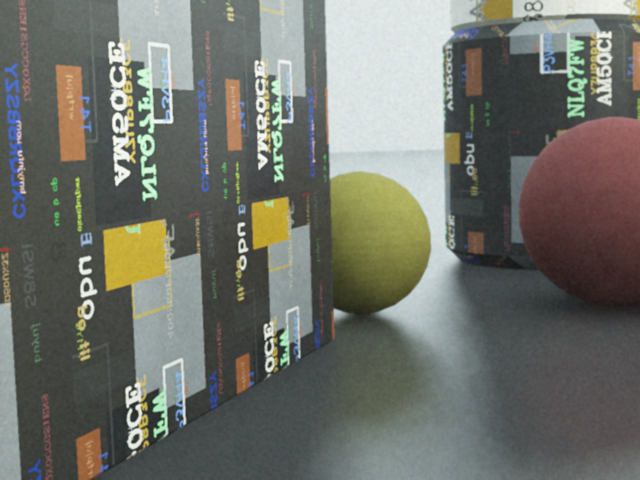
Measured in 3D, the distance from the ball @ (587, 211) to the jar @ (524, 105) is 4.1 in.
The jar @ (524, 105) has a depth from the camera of 15.1 in.
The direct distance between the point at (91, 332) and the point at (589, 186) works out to 6.6 in.
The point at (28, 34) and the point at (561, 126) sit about 10.5 in from each other.
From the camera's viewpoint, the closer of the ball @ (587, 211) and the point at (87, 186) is the point at (87, 186).
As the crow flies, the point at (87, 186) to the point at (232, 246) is 2.1 in.
